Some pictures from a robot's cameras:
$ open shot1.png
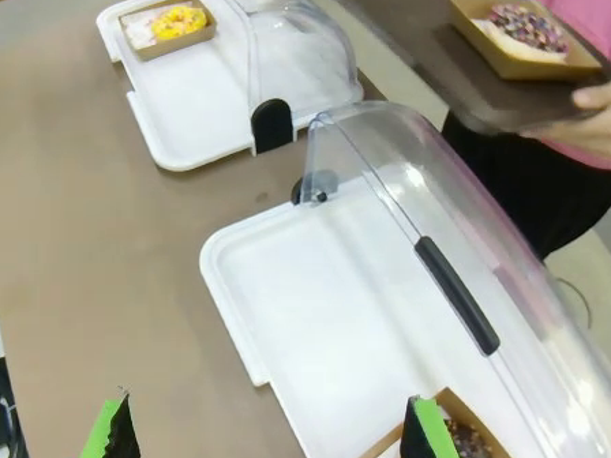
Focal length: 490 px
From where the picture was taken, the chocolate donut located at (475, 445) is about 41.5 centimeters away.
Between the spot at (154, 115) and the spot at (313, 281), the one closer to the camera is the spot at (313, 281).
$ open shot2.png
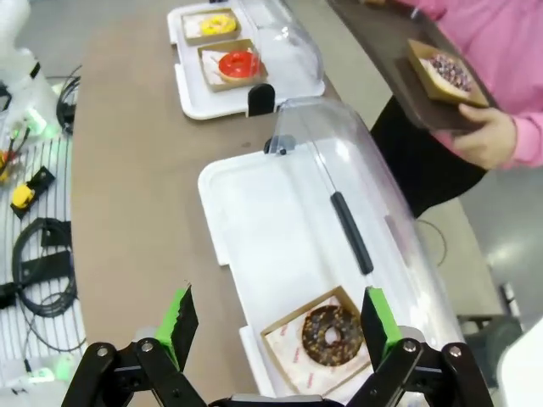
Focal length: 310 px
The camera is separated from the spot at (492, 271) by 149.5 centimeters.
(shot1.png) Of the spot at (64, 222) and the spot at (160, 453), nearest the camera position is the spot at (160, 453).
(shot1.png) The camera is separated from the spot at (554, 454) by 26.8 centimeters.
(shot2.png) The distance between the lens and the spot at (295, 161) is 56.2 centimeters.
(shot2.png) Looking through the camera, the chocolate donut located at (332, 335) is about 41.8 centimeters away.
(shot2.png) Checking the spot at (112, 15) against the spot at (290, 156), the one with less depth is the spot at (290, 156).
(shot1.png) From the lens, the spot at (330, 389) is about 47.3 centimeters away.
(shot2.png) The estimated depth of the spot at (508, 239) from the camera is 159.0 centimeters.
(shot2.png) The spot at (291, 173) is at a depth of 55.2 centimeters.
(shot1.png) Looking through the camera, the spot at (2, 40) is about 228.9 centimeters away.
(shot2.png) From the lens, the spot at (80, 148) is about 54.1 centimeters away.
